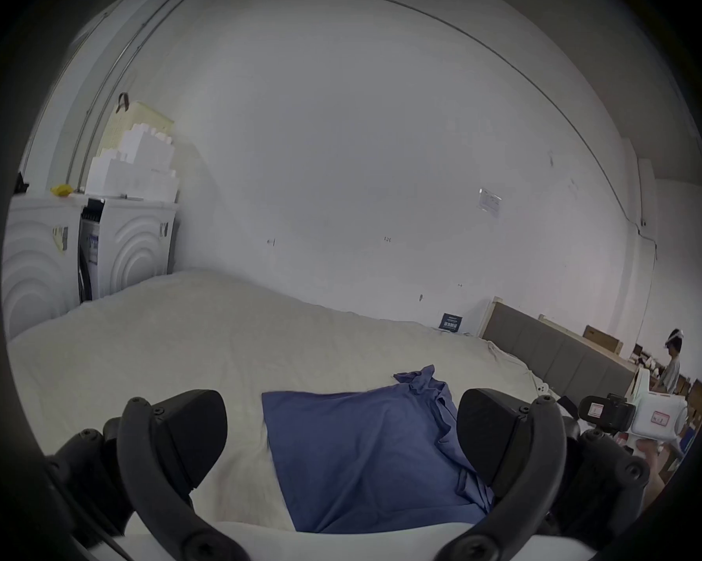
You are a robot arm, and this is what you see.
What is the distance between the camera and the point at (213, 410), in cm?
7.2 cm
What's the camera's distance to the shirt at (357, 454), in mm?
347 mm
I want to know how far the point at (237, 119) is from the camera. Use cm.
101.2 cm
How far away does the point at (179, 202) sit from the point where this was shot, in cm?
106.1 cm
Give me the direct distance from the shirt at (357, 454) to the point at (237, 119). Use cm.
165.0 cm
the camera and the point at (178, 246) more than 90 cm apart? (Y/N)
Y
